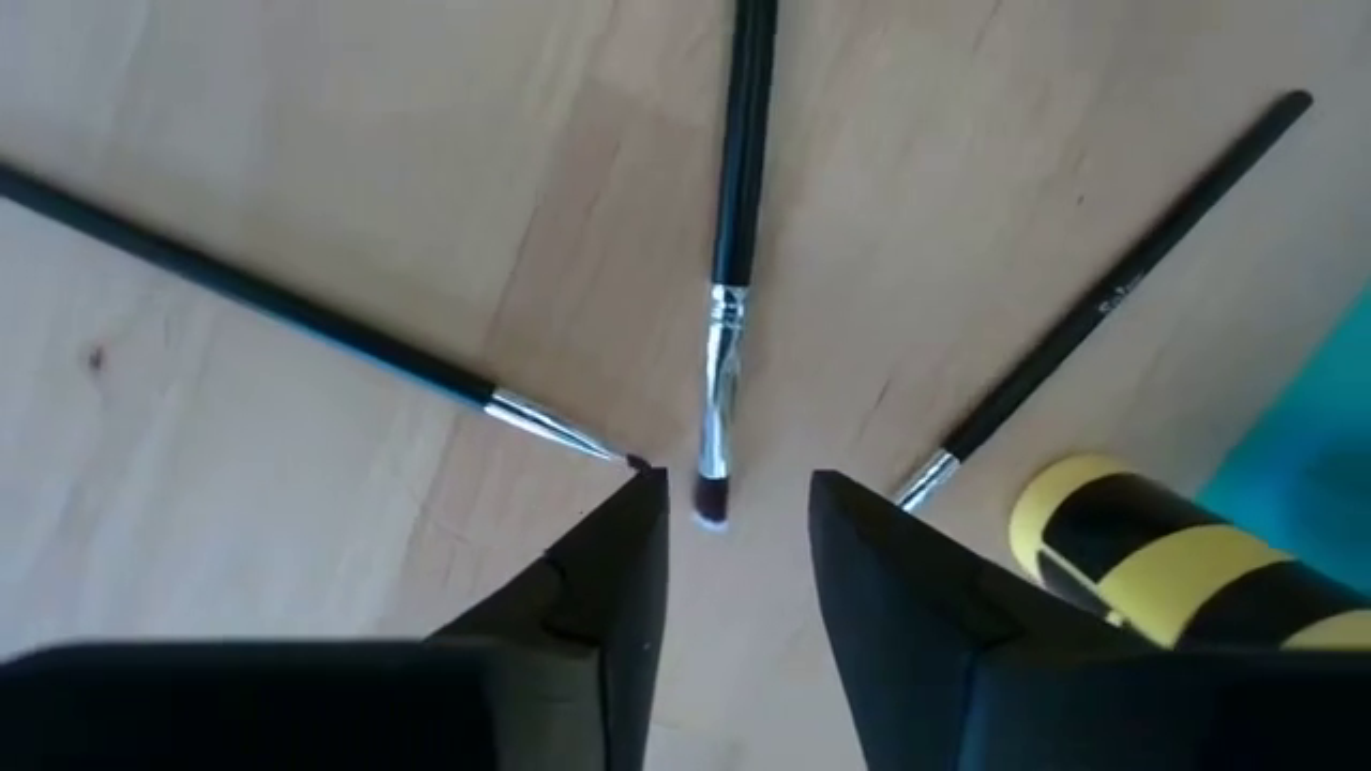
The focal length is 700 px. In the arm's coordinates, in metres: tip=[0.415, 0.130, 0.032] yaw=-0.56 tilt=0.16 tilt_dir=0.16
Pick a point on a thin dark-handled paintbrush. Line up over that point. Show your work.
Thin dark-handled paintbrush: pixel (1110, 290)
Where the gripper would land: (709, 422)
Gap right in the picture: about 0.088 m
Gap up in the picture: about 0.027 m
Picture right, in the arm's axes = (cos(yaw), sin(yaw)) = (cos(-0.56), sin(-0.56)) = (0.847, -0.531)
Picture up, in the arm's axes = (-sin(yaw), cos(yaw)) = (0.531, 0.847)
Move = gap right * picture right + gap up * picture up = 0.088 * (0.847, -0.531) + 0.027 * (0.531, 0.847) = (0.089, -0.024) m
Goal = tip + move = (0.415, 0.130) + (0.089, -0.024) = (0.504, 0.106) m
Distance to move = sqrt(0.089^2 + (-0.024)^2) = 0.092 m
Lined up before moving (within 0.02 m)? 0.092 >= 0.02, so no
